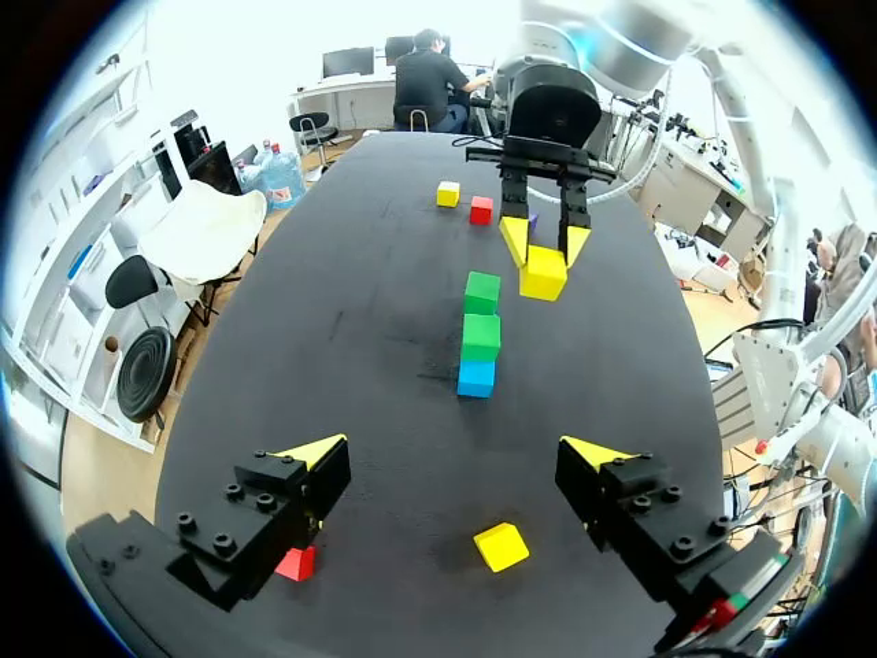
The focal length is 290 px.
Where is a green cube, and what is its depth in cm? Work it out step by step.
Pixel: (483, 342)
Endpoints: (480, 315), (480, 361)
Size in pixels = 361 − 315 = 46 px
Actual size ≈ 3.8 cm
Distance from the camera = focal length × actual size / size in pixels = 290 × 3.8 / 46 = 24.0 cm
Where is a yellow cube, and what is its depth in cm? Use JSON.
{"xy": [500, 544], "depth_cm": 17.3}
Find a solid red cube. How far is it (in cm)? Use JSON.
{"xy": [483, 206], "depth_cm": 38.5}
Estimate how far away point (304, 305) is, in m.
0.313
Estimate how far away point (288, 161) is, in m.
1.438
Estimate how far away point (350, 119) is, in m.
2.523
